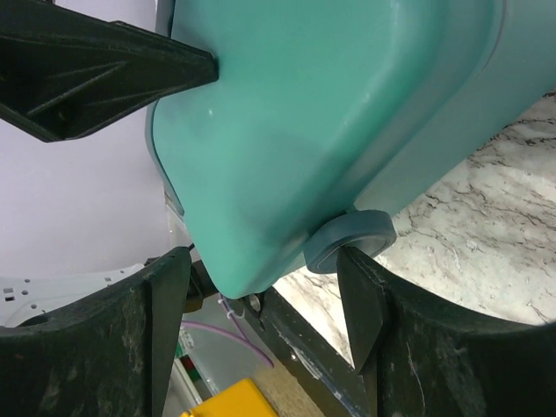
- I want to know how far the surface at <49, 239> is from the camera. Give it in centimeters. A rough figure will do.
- 68cm
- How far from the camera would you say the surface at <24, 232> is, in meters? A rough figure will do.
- 0.65m
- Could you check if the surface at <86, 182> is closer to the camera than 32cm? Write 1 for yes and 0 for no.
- 0
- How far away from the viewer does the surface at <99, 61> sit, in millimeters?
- 135mm
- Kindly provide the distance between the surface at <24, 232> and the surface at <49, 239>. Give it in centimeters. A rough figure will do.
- 5cm
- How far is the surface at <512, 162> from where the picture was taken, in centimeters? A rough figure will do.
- 21cm
